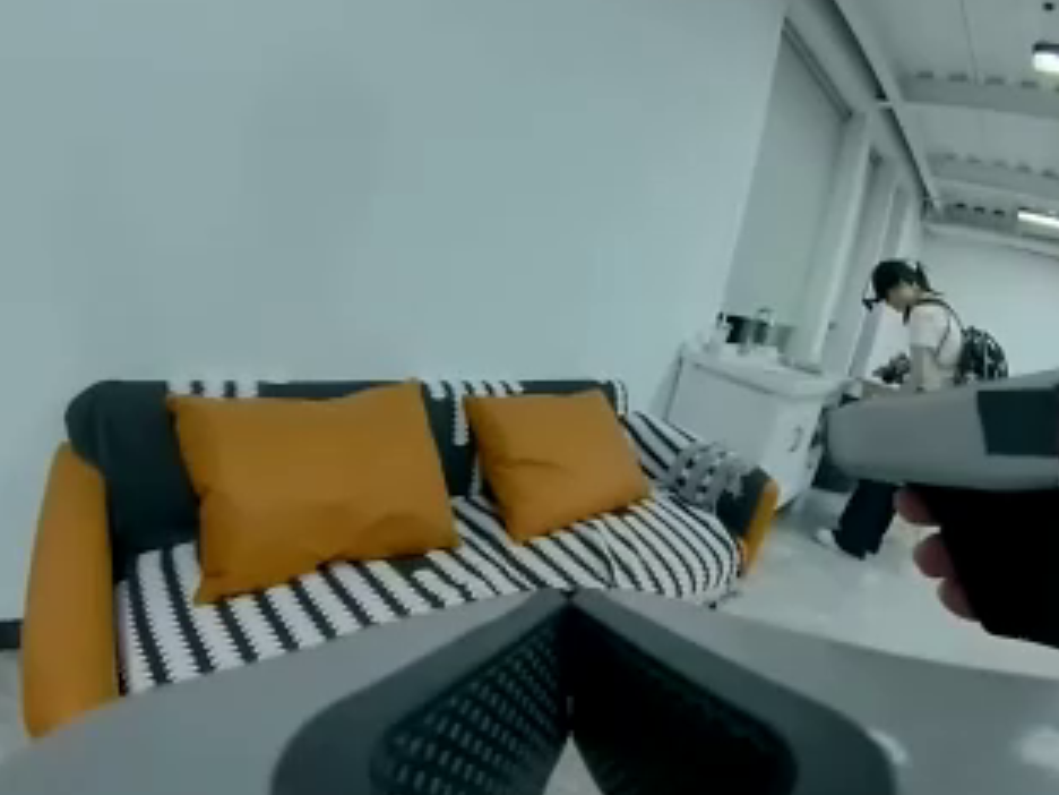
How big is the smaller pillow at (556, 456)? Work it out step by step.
True size ≈ 34.5 cm
Edge pixels: (535, 397), (580, 522)
Apparent size = √((580 - 535)² + (522 - 397)²) = 133 px
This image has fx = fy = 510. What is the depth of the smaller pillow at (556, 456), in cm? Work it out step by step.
Distance from the camera = focal length · true size / apparent size = 510 · 34.5 / 133 = 132.3 cm
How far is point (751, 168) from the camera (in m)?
2.102
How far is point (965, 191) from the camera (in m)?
4.183
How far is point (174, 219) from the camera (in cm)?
78.9
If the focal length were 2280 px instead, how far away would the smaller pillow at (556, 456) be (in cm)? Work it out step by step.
Distance from the camera = focal length · true size / apparent size = 2280 · 34.5 / 133 = 591.4 cm
